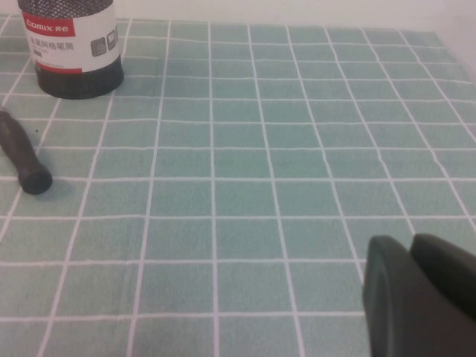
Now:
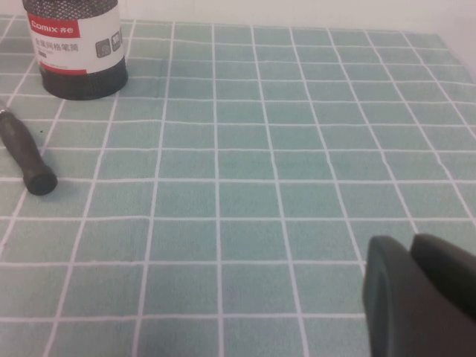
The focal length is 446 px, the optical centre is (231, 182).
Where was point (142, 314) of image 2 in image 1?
[137, 313]
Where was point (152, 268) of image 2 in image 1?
[147, 266]
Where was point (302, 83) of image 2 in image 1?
[298, 82]
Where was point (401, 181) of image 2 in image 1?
[397, 179]
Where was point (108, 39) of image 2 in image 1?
[104, 37]
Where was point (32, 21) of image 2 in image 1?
[27, 20]
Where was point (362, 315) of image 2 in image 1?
[358, 313]
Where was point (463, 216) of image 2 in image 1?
[459, 213]
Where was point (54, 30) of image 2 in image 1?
[49, 28]
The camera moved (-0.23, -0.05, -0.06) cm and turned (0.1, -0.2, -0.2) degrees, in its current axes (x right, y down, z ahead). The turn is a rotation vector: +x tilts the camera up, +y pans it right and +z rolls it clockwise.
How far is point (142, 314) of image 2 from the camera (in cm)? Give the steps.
Same point in image 1: (137, 313)
Lens distortion: small
Without the rotation = (137, 313) rotated by (-0.1, 0.2, 0.2) degrees = (138, 313)
Disparity in x = 138 − 142 = -4 px, too small to triangulate
Depth by eye ≈ 27.7 cm
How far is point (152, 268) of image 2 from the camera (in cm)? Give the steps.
Same point in image 1: (147, 266)
Lens distortion: small
Without the rotation = (147, 266) rotated by (-0.1, 0.2, 0.2) degrees = (148, 266)
Disparity in x = 148 − 152 = -4 px, too small to triangulate
Depth by eye ≈ 30.3 cm
